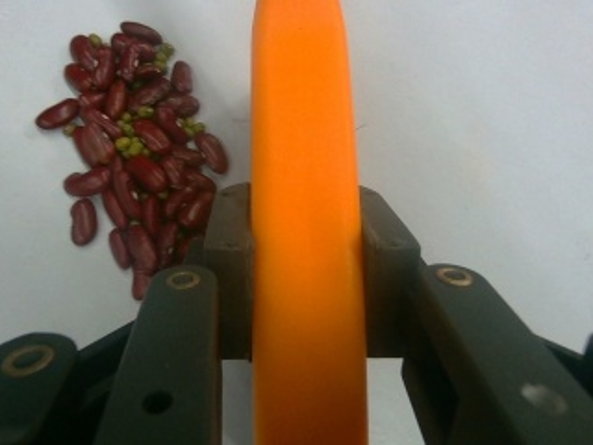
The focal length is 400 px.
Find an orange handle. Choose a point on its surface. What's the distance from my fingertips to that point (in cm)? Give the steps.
Where the fingertips would meet: at (296, 245), depth ≈ 11.2 cm
Orange handle: at (310, 323), depth ≈ 7.7 cm
Ahead = object depth - fingertip depth = 7.7 - 11.2 = -3.5 cm
Right of the fingertips ≈ 0.0 cm
Down from the fingertips ≈ 1.3 cm
Total distance = sqrt(ahead^2 + right^2 + down^2) = sqrt((-3.5)^2 + 0.0^2 + 1.3^2) = 3.7 cm
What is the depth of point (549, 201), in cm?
17.8
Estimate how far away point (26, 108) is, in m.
0.139
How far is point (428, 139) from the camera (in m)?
0.171
